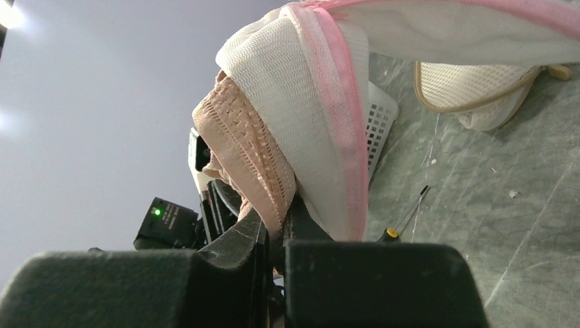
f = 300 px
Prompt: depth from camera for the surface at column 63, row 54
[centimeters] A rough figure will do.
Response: The camera is 73 centimeters from the surface at column 63, row 54.

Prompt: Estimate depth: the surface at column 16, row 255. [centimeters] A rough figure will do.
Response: The depth is 70 centimeters.

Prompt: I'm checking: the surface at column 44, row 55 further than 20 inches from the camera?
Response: Yes

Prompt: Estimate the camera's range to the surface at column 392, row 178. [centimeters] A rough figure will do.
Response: That's 42 centimeters.

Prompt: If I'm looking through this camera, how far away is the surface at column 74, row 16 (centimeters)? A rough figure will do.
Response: Roughly 74 centimeters.

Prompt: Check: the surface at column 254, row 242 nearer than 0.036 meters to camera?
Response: No

